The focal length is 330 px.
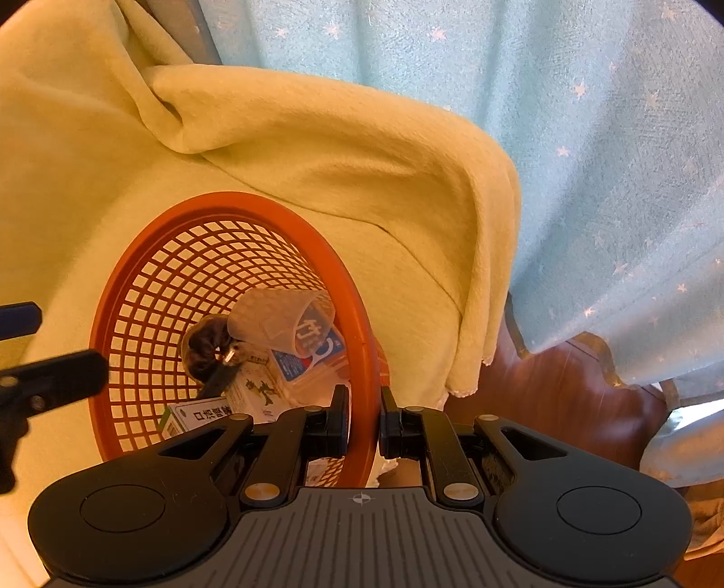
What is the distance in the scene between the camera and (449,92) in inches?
13.08

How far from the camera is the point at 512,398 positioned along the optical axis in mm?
700

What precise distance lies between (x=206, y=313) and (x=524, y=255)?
551 mm

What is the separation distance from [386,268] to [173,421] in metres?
0.28

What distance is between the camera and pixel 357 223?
0.41m

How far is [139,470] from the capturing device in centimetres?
5.3

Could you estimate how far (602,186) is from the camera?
0.32 meters

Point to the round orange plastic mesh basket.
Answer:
(136, 290)

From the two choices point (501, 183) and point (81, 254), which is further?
point (81, 254)

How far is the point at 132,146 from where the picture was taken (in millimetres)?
405

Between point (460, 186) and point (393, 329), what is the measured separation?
0.543 ft

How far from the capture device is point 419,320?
367 millimetres

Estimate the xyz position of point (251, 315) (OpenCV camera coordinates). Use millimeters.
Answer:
(-71, 1, 210)

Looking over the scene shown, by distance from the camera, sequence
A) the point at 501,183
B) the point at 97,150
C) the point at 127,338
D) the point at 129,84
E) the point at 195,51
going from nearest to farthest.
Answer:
the point at 127,338
the point at 501,183
the point at 129,84
the point at 97,150
the point at 195,51

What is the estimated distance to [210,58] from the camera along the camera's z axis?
0.41 metres

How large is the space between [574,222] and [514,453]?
460 mm

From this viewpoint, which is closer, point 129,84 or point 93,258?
point 129,84

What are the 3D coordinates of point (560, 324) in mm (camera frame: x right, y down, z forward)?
(345, 18, 509)
